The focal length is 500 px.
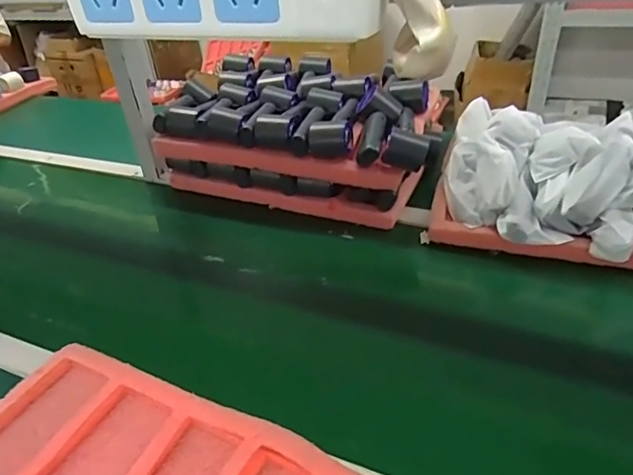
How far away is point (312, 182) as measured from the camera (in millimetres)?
801

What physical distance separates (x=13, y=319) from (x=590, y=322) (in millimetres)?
796

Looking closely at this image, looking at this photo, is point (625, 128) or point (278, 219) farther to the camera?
point (278, 219)

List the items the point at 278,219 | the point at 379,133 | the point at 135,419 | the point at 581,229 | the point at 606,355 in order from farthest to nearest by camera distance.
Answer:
the point at 278,219 → the point at 379,133 → the point at 581,229 → the point at 606,355 → the point at 135,419

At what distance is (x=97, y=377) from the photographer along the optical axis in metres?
0.547

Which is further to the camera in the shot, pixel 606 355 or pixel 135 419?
pixel 606 355

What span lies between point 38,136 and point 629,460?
1617mm

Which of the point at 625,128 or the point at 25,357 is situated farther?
the point at 625,128

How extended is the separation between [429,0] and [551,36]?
2139 mm

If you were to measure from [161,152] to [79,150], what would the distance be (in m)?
0.872

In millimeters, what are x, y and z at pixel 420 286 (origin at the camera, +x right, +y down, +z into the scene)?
(164, 77, 806)

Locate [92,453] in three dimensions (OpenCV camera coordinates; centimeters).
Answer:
(-22.1, 21.3, 48.5)

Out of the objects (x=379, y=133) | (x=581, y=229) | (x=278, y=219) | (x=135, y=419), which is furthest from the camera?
(x=278, y=219)

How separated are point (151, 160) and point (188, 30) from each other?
0.738 meters

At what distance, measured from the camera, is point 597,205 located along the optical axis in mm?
662

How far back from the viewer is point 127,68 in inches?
33.11

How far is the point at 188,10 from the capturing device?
24.1 centimetres

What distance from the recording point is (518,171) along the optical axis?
711 mm

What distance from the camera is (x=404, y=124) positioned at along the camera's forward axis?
77.0 centimetres

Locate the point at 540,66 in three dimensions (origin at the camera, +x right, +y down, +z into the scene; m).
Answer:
(0.942, -0.722, 2.173)

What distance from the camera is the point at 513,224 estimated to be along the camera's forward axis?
658 millimetres

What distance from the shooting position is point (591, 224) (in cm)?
67.4

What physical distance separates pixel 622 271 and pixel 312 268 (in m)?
0.435
